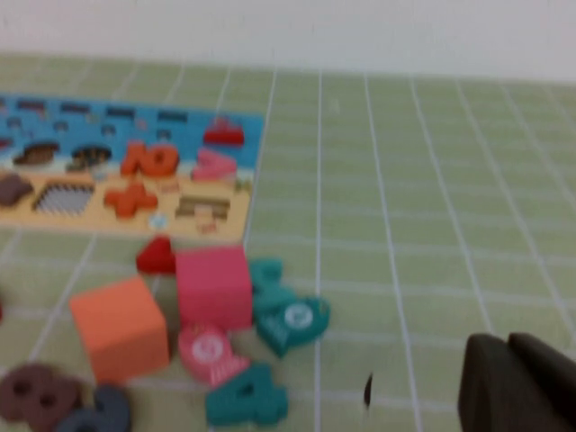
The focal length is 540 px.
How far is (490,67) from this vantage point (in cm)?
58.8

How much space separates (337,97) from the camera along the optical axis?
52.5 centimetres

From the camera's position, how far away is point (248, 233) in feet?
1.149

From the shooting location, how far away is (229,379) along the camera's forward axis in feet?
0.812

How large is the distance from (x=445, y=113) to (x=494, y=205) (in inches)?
5.74

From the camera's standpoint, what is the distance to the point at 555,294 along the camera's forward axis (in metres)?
0.327

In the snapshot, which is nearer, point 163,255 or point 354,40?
point 163,255

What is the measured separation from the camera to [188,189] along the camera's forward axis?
38.0 cm

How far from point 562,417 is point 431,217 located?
0.304m

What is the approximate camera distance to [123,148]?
41.9cm

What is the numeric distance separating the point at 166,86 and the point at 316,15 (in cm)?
17.2

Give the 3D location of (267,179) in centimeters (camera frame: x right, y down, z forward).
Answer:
(-1.0, -3.2, 40.2)

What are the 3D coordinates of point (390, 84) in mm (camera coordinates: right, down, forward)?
(112, -142, 560)

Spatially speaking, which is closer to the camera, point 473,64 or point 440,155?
point 440,155

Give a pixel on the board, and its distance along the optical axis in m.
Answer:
(55, 121), 0.448 m

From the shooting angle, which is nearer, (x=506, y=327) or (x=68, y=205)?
(x=506, y=327)

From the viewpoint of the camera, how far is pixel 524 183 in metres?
0.426

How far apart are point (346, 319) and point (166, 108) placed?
272 mm
